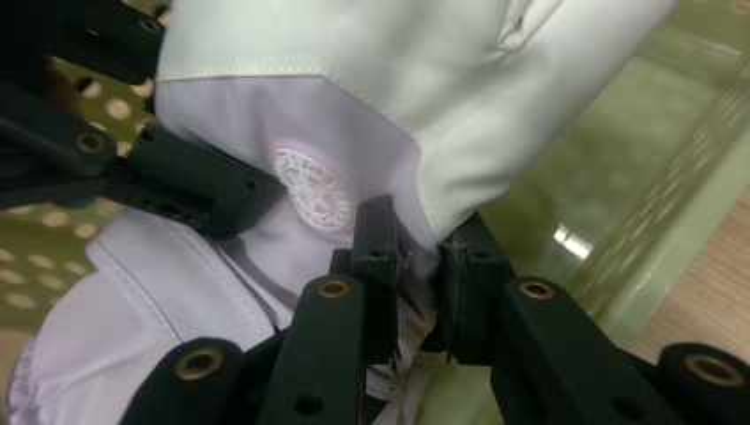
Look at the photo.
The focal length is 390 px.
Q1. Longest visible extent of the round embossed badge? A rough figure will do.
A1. 2cm

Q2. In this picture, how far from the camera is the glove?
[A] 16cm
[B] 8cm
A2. B

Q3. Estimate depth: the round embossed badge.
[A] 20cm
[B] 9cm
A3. B

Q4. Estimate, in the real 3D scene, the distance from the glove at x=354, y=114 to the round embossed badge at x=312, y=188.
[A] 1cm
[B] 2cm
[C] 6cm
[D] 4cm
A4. B

